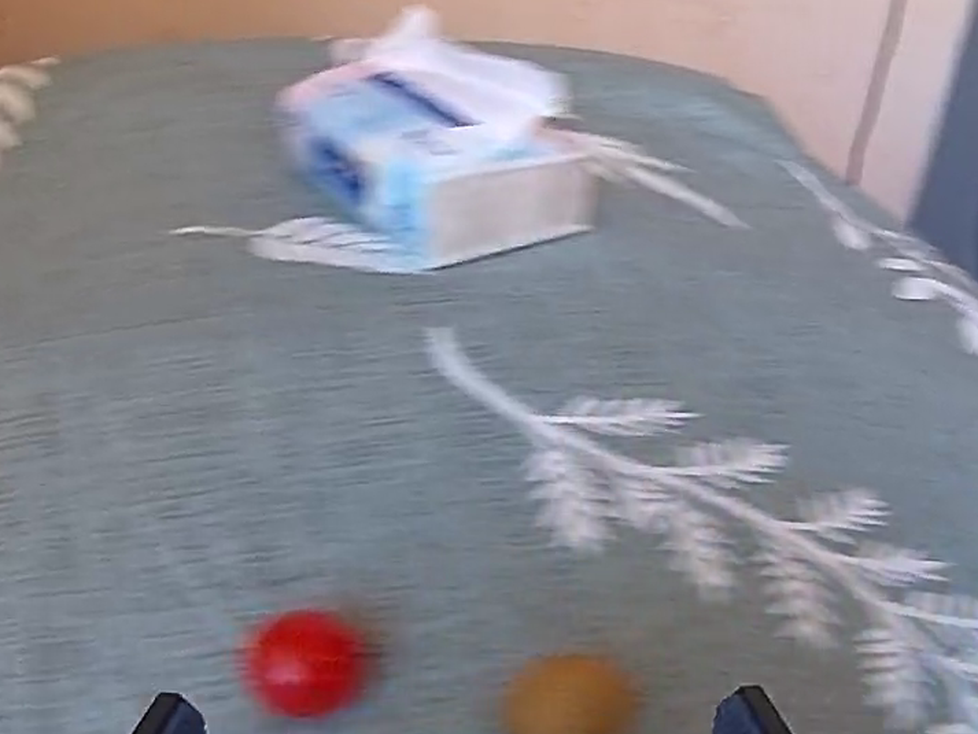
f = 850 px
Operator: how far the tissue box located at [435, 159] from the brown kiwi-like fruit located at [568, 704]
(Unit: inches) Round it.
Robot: Around 9 in.
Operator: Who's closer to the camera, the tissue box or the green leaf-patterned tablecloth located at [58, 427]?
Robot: The green leaf-patterned tablecloth.
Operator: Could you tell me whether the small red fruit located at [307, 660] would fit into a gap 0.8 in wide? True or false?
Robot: False.
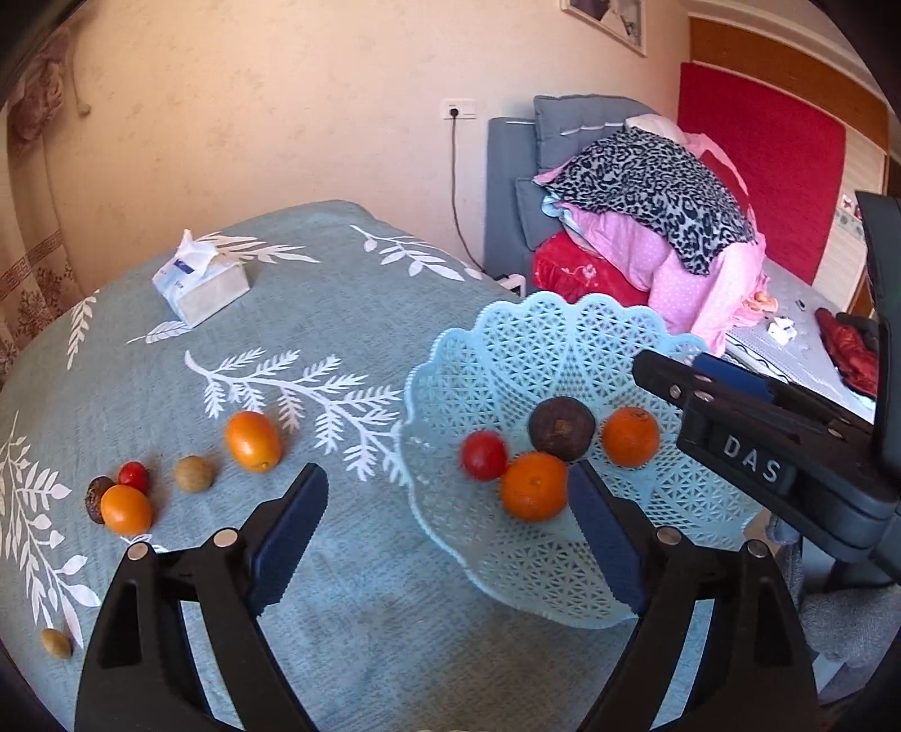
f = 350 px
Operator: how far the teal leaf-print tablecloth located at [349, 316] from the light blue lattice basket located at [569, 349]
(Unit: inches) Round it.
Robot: Around 8 in.
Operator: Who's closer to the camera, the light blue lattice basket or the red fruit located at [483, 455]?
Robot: The red fruit.
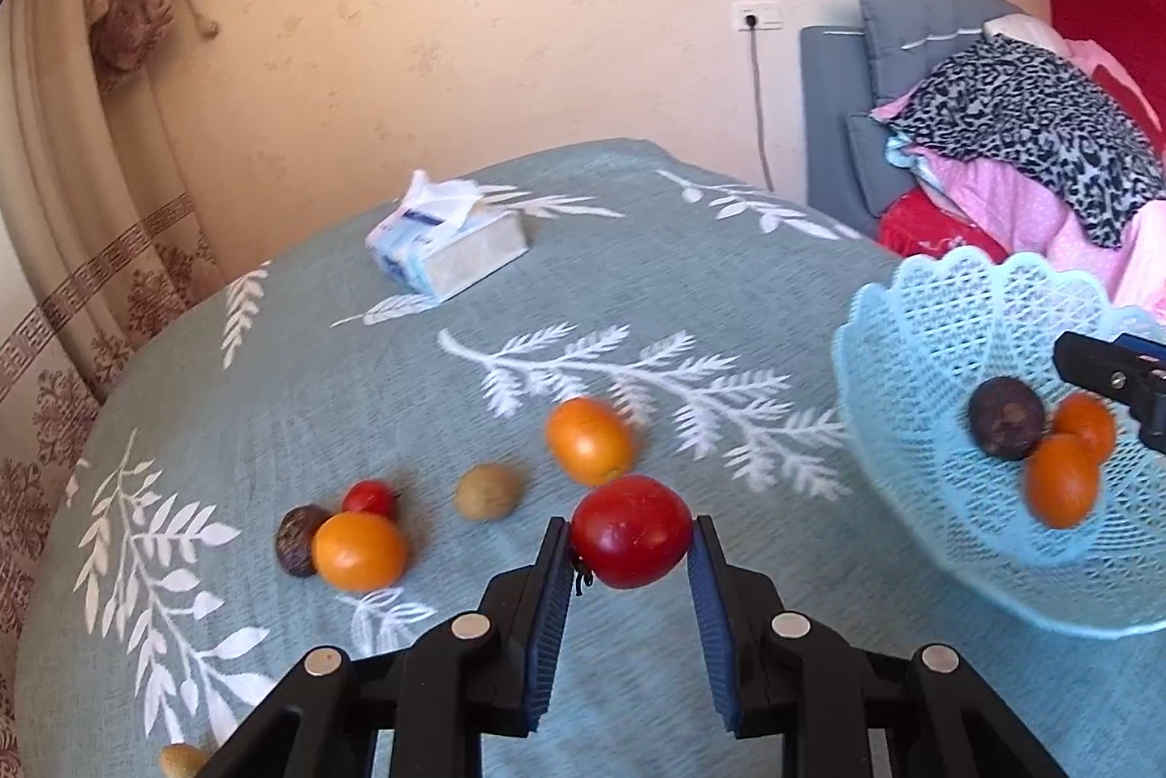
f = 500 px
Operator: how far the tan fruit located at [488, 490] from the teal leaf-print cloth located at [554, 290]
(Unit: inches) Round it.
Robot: Around 7 in.
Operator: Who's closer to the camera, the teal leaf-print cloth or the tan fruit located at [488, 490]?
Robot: The tan fruit.
